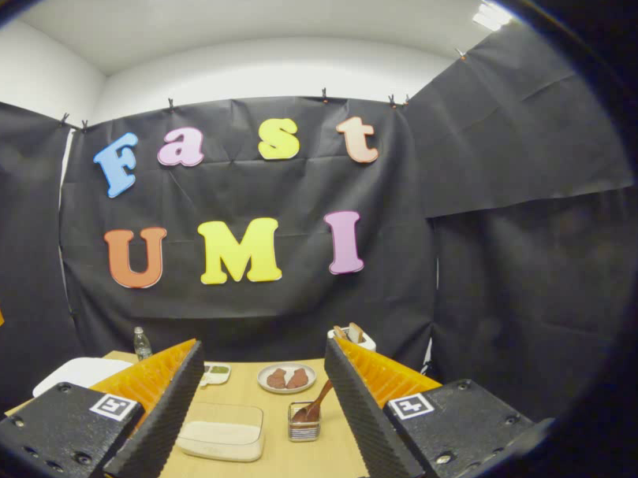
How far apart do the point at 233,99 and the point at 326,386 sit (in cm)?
144.8

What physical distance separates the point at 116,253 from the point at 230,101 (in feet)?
3.440

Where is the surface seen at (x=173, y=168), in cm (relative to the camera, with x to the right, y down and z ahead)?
(-65.0, -38.0, 99.4)

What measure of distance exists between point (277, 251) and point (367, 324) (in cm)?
56.2

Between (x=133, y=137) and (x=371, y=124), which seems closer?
(x=133, y=137)

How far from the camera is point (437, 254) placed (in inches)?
47.12

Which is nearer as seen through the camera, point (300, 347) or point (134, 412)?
point (134, 412)

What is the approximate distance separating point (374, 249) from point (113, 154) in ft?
4.461

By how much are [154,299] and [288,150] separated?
996 millimetres

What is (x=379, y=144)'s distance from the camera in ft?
4.145

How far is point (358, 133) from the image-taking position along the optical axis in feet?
4.102

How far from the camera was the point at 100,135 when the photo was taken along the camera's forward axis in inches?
32.19

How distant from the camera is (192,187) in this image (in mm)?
1012

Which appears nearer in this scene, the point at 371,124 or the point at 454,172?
the point at 454,172

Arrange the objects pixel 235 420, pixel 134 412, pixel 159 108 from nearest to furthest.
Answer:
1. pixel 134 412
2. pixel 235 420
3. pixel 159 108

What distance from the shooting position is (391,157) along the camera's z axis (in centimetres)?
124.7

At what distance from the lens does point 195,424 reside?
0.417 meters

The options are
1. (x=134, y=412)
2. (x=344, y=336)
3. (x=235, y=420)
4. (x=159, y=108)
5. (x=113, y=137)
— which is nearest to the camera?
(x=134, y=412)

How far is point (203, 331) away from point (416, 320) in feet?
3.286

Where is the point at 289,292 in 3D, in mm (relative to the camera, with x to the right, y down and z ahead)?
(-121, 257, 1049)

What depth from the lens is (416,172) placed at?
127.1 cm

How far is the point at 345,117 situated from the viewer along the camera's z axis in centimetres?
125.7

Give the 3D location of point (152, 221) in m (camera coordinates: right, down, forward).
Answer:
(-0.721, -0.093, 0.940)
